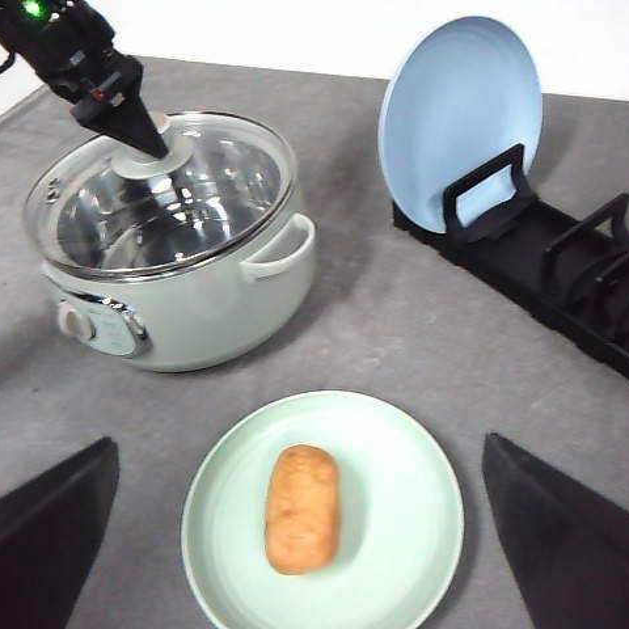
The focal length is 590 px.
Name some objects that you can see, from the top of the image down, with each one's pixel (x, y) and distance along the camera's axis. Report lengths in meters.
- light blue plate: [469, 92]; 0.587 m
- glass pot lid: [89, 219]; 0.549 m
- pale green electric pot: [194, 258]; 0.455 m
- brown bread roll: [303, 518]; 0.393 m
- light green plate: [401, 541]; 0.419 m

